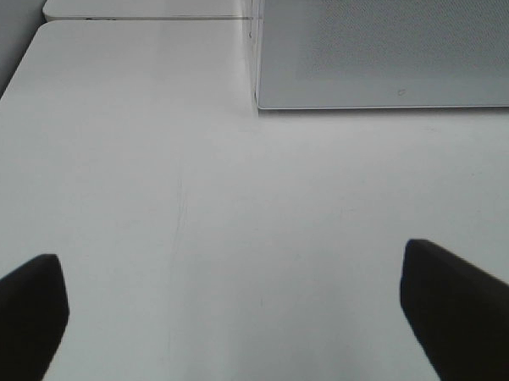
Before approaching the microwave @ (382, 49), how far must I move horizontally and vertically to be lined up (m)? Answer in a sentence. You point straight at the microwave @ (382, 49) after moving 0.172 m to the right and 0.036 m up.
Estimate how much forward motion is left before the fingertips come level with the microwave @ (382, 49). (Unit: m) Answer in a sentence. In the gripper's forward direction, the gap from the tips to the microwave @ (382, 49) measures 0.396 m.
